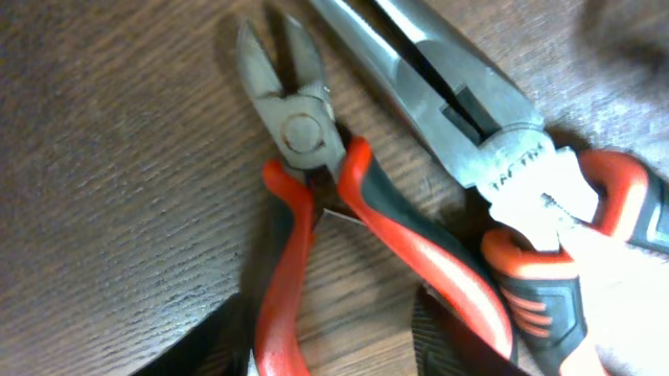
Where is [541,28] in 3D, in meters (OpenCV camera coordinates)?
(0.043, -0.032, 0.068)

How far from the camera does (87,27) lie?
0.07 meters

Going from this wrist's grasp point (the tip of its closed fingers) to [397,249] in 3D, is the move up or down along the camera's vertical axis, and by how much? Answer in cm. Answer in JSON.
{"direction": "up", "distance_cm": 2.2}

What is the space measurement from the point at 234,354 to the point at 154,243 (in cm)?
3.7

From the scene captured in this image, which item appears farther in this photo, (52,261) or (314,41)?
(52,261)

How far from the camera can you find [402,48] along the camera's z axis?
0.200 ft

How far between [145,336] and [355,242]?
0.07 m

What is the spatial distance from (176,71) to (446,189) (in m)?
0.07

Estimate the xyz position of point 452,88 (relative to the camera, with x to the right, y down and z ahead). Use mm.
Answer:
(22, -18, 62)

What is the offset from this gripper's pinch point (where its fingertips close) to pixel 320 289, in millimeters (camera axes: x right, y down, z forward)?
(-3, -6, 0)

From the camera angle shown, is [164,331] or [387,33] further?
[164,331]

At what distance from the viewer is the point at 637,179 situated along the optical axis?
6.2cm

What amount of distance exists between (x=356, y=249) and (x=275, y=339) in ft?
0.10

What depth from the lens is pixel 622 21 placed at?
0.221ft

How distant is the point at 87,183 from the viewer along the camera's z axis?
0.08m

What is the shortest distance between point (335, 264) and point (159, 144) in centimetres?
5.3

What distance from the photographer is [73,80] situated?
75 mm

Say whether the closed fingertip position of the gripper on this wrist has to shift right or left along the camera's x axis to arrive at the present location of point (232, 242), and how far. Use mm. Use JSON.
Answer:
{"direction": "left", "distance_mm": 26}

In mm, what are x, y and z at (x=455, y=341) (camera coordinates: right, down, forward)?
(24, 30, 66)

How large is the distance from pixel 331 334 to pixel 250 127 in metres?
0.07

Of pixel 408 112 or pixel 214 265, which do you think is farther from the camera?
pixel 214 265

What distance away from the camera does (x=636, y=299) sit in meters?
0.09

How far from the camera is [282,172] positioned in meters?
0.07

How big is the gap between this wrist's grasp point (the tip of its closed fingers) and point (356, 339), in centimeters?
1.6

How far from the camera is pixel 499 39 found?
69 millimetres
